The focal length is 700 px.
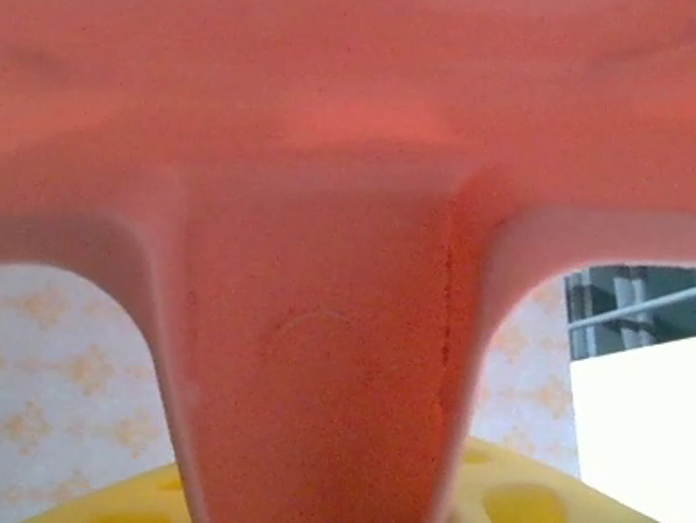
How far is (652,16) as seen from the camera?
72 millimetres

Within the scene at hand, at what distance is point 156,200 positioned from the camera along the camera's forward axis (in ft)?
0.178

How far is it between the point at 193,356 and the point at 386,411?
0.059ft

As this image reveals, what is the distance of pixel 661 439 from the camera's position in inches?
63.62

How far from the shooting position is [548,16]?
72 millimetres

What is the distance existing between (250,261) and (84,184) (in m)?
0.015

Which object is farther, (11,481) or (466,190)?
(11,481)

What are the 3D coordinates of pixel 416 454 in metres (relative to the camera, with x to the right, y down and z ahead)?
(0.006, 0.017, 0.066)

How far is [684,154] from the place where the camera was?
0.208 feet

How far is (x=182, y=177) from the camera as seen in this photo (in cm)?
5.7

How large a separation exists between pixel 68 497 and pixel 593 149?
32.91 inches

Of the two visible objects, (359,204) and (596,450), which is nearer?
(359,204)

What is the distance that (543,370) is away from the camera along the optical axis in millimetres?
979

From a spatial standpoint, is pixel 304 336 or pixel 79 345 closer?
pixel 304 336

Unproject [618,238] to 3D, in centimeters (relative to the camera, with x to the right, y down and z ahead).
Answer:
(2.0, -0.2, 5.4)

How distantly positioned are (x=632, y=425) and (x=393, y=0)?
5.914ft

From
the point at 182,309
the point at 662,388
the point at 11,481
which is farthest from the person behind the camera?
the point at 662,388

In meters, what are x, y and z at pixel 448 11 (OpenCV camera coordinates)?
(0.011, -0.026, 0.072)

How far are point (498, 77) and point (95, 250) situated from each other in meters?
0.044

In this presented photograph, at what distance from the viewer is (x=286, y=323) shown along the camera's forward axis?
60mm

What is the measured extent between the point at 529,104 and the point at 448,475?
0.036 meters

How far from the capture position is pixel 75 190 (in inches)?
2.12

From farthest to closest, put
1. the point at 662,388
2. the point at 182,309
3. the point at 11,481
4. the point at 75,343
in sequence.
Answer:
the point at 662,388 > the point at 75,343 > the point at 11,481 > the point at 182,309
